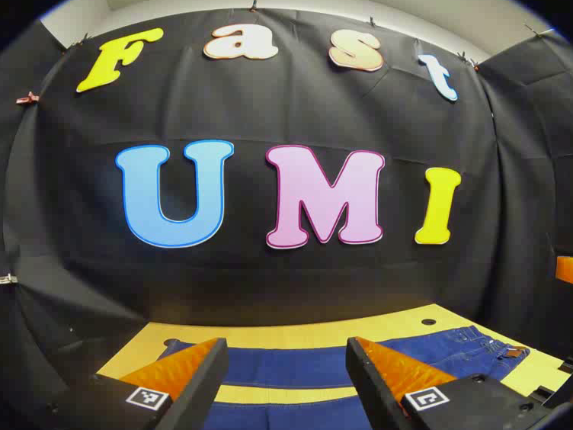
Prompt: Depth of the spot at pixel column 128, row 336 from the viewer? Roughly is fine.
Response: about 63 cm

Prompt: Which is farther from the spot the photo was taken from, the yellow wooden table near column 289, row 333 or the jeans near column 289, row 367?
Response: the yellow wooden table

Prompt: How far off is the jeans near column 289, row 367 from the yellow wooden table near column 289, row 333? Roughly is fine.
Response: about 18 cm

